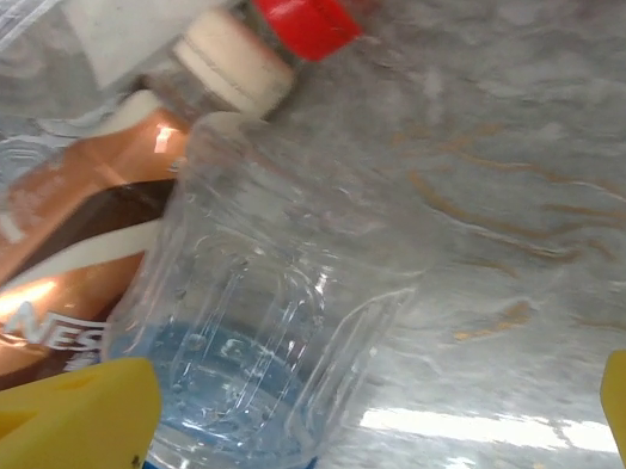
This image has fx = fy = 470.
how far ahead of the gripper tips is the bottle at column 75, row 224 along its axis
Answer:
about 3.9 cm
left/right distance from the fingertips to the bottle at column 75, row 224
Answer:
left by 8.0 cm
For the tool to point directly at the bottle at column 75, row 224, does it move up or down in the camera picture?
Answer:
up
